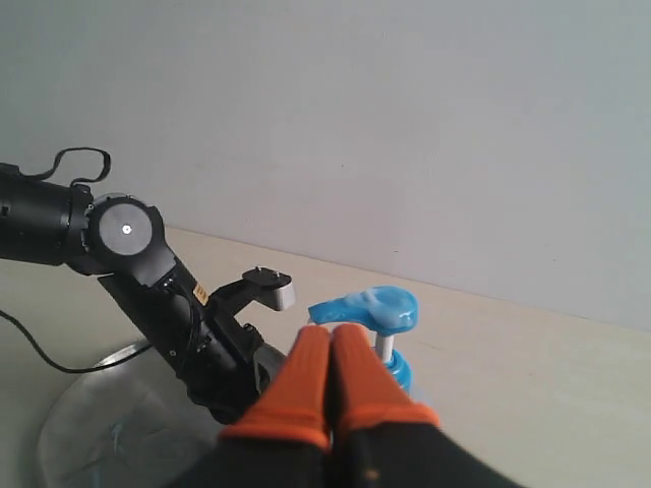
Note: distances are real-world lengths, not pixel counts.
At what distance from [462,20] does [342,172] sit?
0.250 meters

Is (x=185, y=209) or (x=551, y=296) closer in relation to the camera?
(x=551, y=296)

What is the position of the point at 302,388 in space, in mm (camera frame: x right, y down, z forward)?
(-4, 28, 87)

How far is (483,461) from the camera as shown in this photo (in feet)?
1.605

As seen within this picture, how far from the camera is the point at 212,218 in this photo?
2.756 ft

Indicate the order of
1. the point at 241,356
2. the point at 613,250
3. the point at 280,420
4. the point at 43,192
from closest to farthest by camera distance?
1. the point at 280,420
2. the point at 43,192
3. the point at 241,356
4. the point at 613,250

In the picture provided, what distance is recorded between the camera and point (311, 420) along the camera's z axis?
78 millimetres

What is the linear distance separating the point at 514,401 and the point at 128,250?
1.443 feet

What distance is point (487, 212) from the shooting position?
672 mm

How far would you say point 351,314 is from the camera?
26.0cm

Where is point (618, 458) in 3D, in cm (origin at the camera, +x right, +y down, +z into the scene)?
(29.1, 23.0, 49.8)

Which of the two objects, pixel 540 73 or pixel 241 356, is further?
pixel 540 73

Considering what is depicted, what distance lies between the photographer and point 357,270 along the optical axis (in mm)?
786

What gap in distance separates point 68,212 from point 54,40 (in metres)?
0.573

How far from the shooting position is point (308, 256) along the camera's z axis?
811mm

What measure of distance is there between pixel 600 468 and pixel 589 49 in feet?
1.402

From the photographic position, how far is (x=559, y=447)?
0.506 m

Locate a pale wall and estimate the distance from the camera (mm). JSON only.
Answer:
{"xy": [356, 122], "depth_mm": 673}
